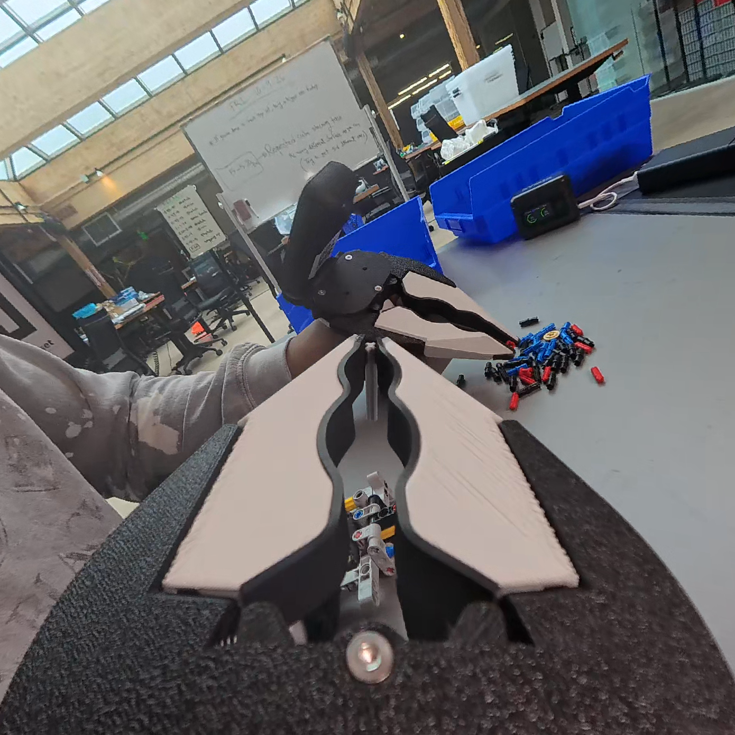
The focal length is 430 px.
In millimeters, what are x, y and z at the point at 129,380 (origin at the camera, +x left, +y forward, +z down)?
(267, 482, 17)

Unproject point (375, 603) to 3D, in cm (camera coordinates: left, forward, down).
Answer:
(-0.4, 20.0, 11.4)

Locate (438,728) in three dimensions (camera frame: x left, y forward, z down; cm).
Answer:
(-0.8, 4.4, 3.9)

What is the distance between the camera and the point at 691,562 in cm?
15.8

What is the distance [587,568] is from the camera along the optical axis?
0.211 ft

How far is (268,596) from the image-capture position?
63 millimetres

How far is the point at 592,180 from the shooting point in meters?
0.634

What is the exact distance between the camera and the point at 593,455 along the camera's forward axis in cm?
22.5

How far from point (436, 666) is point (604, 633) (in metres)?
0.025

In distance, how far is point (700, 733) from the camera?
46 mm

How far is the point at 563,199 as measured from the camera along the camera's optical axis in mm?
544

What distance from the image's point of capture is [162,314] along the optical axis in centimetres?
453.3

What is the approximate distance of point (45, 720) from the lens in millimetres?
48
